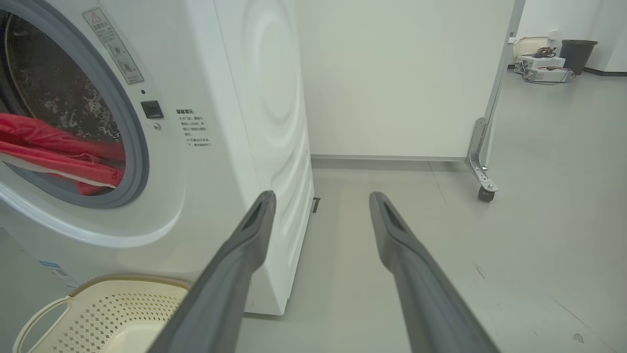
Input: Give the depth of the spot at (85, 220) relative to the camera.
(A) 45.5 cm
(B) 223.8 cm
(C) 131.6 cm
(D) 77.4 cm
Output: A
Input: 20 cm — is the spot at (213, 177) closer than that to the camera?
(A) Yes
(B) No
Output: B
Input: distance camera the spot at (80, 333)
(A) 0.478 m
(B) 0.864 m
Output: A
